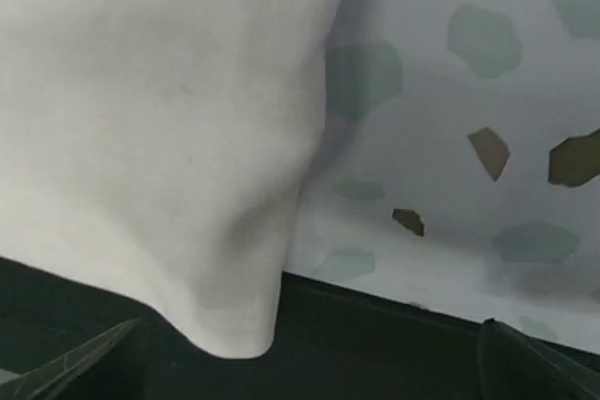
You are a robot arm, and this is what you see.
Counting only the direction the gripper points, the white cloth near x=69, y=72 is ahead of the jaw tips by 4.2cm.
